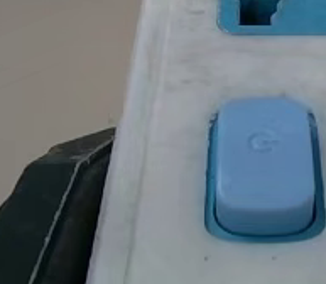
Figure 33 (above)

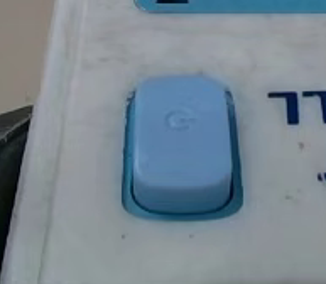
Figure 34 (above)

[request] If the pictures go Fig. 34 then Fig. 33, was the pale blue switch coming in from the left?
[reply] yes
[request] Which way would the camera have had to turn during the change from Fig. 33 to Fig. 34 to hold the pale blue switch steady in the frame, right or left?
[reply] left
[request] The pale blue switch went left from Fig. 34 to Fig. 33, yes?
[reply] no
